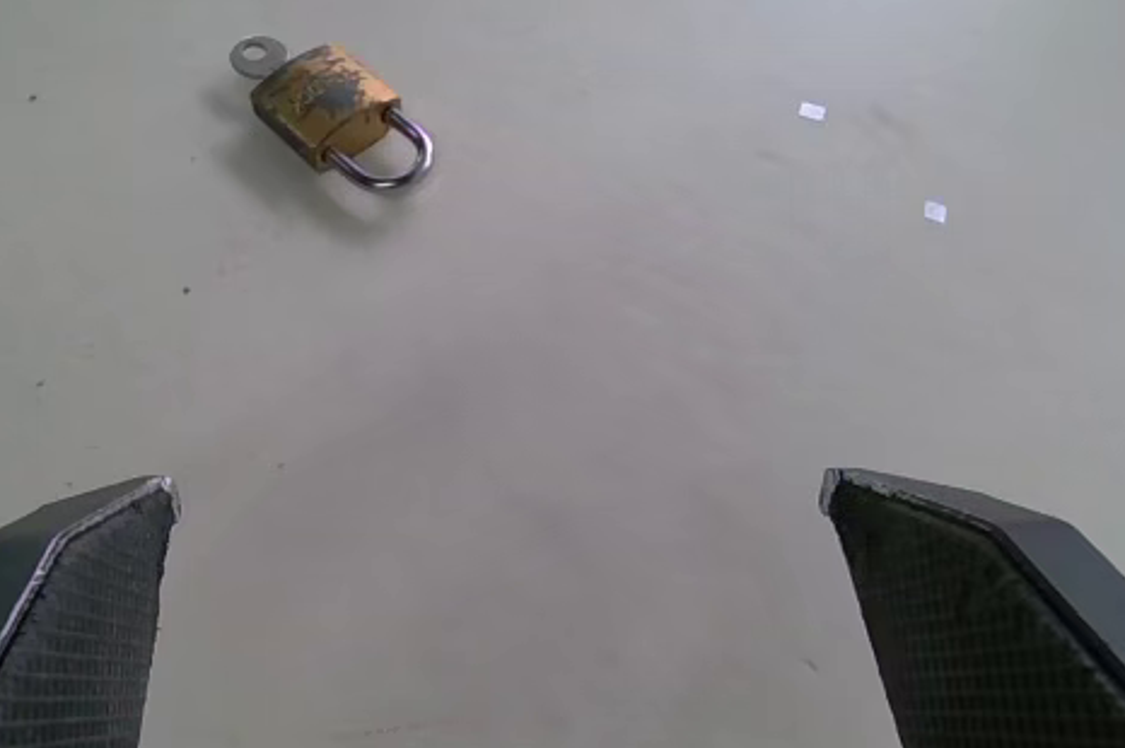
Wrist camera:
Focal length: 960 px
- Range to the brass padlock? Tell me briefly.
- Depth: 7.9 in.
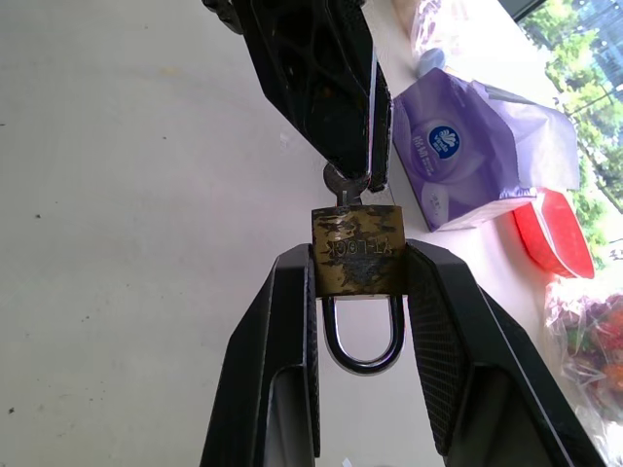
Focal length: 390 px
- Range to the brass padlock? Tell me briefly.
- Depth: 3.8 in.
